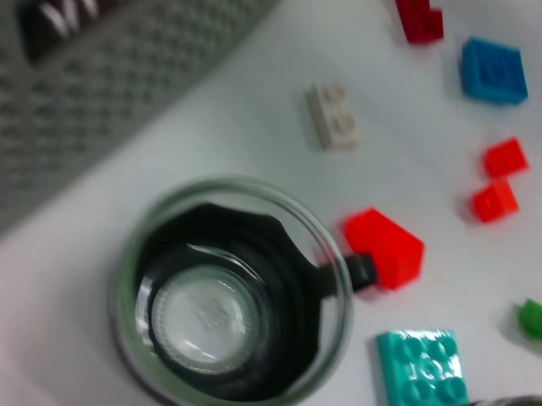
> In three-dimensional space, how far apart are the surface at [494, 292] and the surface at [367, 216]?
Around 2.9 inches
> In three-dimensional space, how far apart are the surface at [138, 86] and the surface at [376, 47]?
Around 6.2 inches
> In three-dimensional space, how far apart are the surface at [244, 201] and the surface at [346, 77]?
Around 4.7 inches
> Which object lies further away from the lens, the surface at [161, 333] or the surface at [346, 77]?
The surface at [346, 77]
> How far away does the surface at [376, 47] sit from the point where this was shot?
Around 12.0 inches
